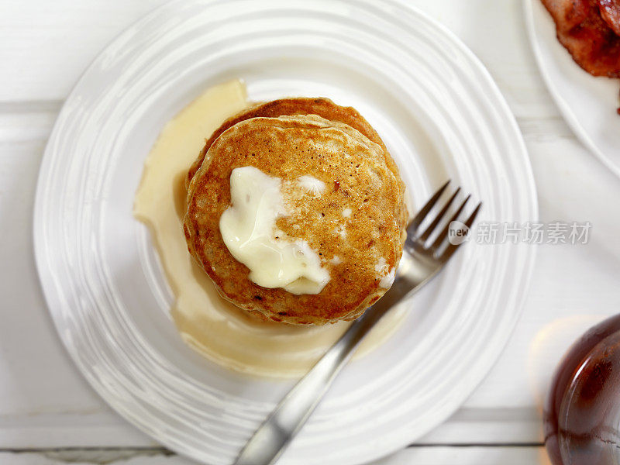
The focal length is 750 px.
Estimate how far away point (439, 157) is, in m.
0.426
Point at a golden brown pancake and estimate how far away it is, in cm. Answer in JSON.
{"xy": [304, 109], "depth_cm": 39.7}
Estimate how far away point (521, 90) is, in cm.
43.5
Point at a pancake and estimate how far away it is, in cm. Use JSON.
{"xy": [311, 218], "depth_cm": 35.4}
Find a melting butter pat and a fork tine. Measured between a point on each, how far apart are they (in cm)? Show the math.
Melting butter pat: at (264, 238), depth ≈ 35.0 cm
Fork tine: at (456, 246), depth ≈ 42.3 cm
Gap in the image plane ≈ 10.4 cm
Depth gap = 42.3 - 35.0 = 7.3 cm
Total distance = sqrt(gap in the image plane^2 + depth gap^2) = sqrt(10.4^2 + 7.3^2) = 12.7 cm
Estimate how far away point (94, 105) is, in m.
0.413
